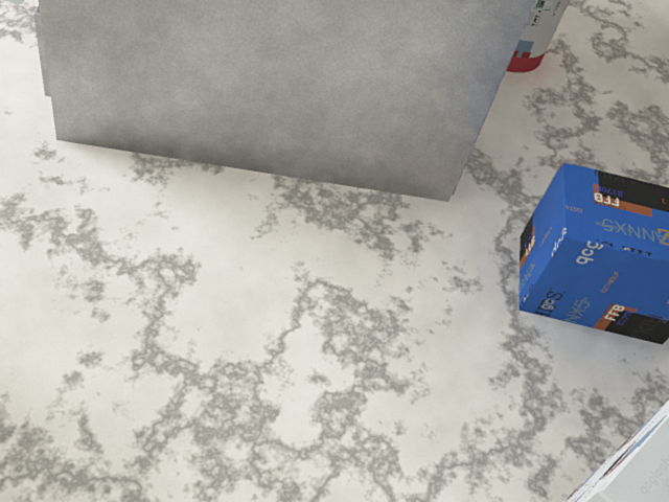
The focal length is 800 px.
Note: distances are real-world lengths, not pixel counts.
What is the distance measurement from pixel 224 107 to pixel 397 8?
0.405 feet

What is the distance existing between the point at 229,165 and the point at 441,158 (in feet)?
0.451

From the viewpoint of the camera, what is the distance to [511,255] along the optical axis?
0.516 meters

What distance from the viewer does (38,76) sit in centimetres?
54.3

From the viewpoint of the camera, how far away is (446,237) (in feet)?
1.692

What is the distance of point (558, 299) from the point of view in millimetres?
474

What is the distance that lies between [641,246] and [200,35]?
27.0 cm

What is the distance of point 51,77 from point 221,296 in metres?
0.165

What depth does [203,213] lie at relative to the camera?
1.617ft

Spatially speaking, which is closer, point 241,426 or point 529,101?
point 241,426

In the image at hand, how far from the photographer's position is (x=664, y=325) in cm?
47.6

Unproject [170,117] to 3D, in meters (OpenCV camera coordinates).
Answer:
(-0.101, -0.082, 0.491)

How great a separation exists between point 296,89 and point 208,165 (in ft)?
0.287

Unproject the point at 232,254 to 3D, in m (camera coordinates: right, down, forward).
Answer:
(-0.061, 0.002, 0.477)

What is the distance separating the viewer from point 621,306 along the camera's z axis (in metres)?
0.469

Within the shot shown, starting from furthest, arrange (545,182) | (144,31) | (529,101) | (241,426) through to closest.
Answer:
(529,101) → (545,182) → (144,31) → (241,426)

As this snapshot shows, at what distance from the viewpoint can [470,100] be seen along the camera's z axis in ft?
1.539

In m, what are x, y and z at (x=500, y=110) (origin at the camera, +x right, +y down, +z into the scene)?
(0.126, -0.107, 0.608)

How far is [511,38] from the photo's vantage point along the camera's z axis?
43.4 centimetres

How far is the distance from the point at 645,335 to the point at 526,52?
0.831ft

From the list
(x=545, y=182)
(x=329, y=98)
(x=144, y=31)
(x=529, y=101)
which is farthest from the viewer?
(x=529, y=101)

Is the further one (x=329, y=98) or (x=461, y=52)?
(x=329, y=98)

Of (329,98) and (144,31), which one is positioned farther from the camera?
(329,98)
